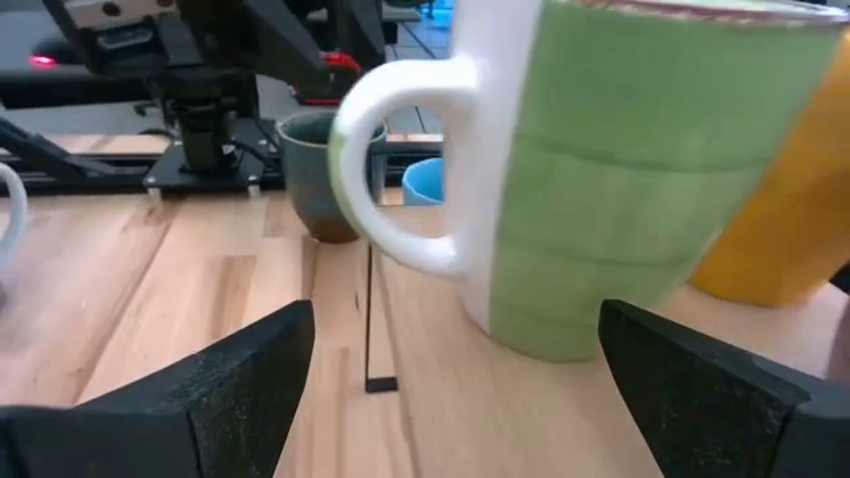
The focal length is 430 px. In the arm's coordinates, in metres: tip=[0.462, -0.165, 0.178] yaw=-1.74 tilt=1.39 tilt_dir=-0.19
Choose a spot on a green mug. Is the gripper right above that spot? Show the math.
Green mug: at (624, 174)
Where the gripper would land: (447, 406)
Offset right in the picture ~ 0.031 m
Offset up in the picture ~ 0.004 m
Picture right, in the arm's axes = (cos(yaw), sin(yaw)) = (cos(-1.74), sin(-1.74)) = (-0.168, -0.986)
Picture up, in the arm's axes = (-sin(yaw), cos(yaw)) = (0.986, -0.168)
Move = offset right * picture right + offset up * picture up = 0.031 * (-0.168, -0.986) + 0.004 * (0.986, -0.168) = (-0.001, -0.031) m
Goal = tip + move = (0.462, -0.165) + (-0.001, -0.031) = (0.461, -0.196) m
Length of the move = sqrt((-0.001)**2 + (-0.031)**2) = 0.031 m
Lined up (within 0.02 m)? 0.031 >= 0.02, so no
